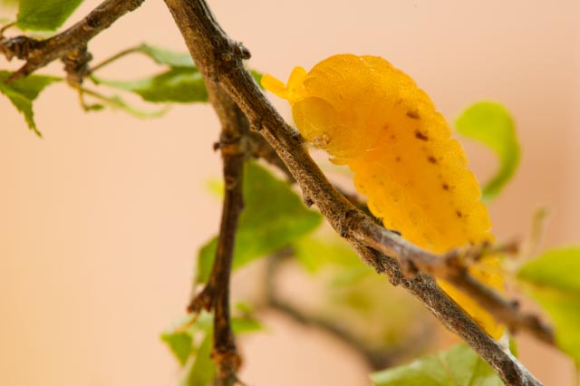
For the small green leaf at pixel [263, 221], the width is 7 mm.
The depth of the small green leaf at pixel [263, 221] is 84 mm.
